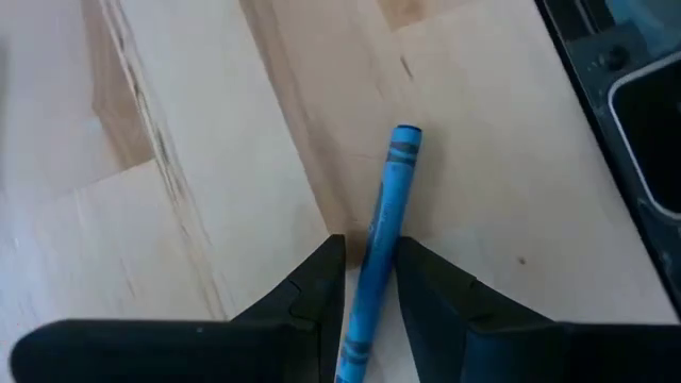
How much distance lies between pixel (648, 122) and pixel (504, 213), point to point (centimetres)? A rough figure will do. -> 5
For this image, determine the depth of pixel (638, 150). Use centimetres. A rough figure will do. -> 10
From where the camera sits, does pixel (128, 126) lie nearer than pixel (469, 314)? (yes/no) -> No
